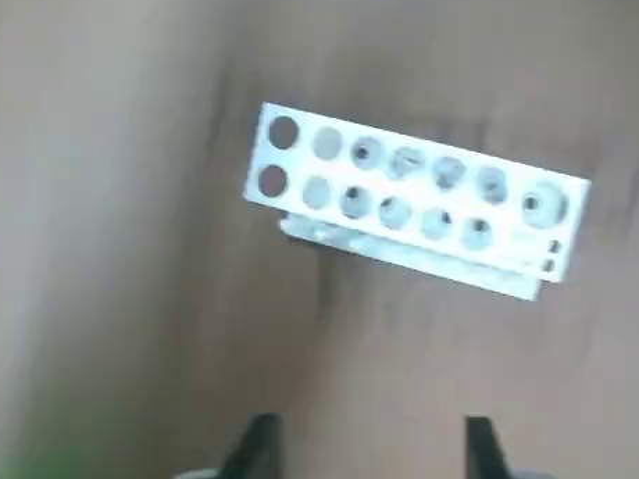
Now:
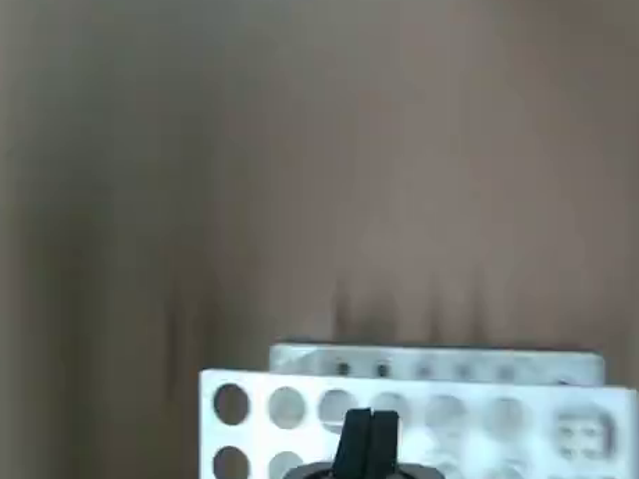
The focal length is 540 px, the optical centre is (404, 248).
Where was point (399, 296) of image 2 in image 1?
[423, 103]
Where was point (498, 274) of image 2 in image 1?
[507, 102]
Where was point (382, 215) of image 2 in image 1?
[426, 33]
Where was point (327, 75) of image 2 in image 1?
out of view
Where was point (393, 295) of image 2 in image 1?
[419, 101]
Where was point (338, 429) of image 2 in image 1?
[363, 167]
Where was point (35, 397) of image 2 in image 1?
[95, 123]
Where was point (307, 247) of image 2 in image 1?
[356, 46]
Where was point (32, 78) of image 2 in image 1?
out of view
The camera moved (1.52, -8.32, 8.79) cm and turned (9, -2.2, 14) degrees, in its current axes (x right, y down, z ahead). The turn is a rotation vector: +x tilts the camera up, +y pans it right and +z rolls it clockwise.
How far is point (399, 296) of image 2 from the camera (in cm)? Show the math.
Match in image 1: (423, 103)
Lens distortion: small
With the camera's turn undone = (423, 103) rotated by (-9, 2.2, -14) degrees = (418, 187)
Disparity in y = 187 − 296 = -109 px
Pixels from centre = 187 − 248 = -61 px
Depth = (focal length × move down − pixels from centre × move ahead) ÷ disparity = (540 × (-8.32) − (-61) × 8.79) ÷ (-109) = (-4492.8 − (-536.19)) ÷ (-109) = -3956.61 ÷ (-109) = 36.3 cm
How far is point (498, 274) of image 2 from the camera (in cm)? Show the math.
Match in image 1: (507, 102)
Lens distortion: small
With the camera's turn undone = (507, 102) rotated by (-9, 2.2, -14) degrees = (497, 166)
Disparity in y = 166 − 274 = -108 px
Pixels from centre = 166 − 248 = -82 px
Depth = (focal length × move down − pixels from centre × move ahead) ÷ disparity = (540 × (-8.32) − (-82) × 8.79) ÷ (-108) = (-4492.8 − (-720.78)) ÷ (-108) = -3772.02 ÷ (-108) = 34.9 cm
